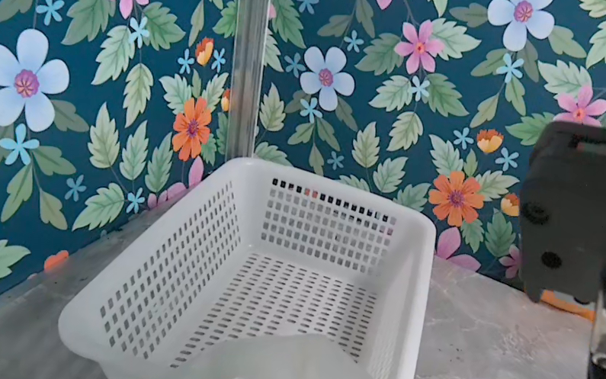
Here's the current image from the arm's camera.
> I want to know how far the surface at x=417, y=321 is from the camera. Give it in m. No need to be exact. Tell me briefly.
The surface at x=417, y=321 sits 0.47 metres from the camera.
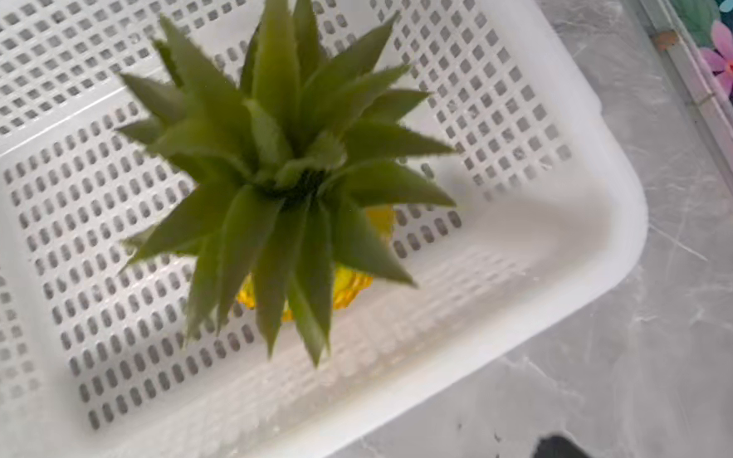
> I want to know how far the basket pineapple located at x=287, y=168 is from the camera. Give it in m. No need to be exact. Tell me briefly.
The basket pineapple located at x=287, y=168 sits 0.16 metres from the camera.
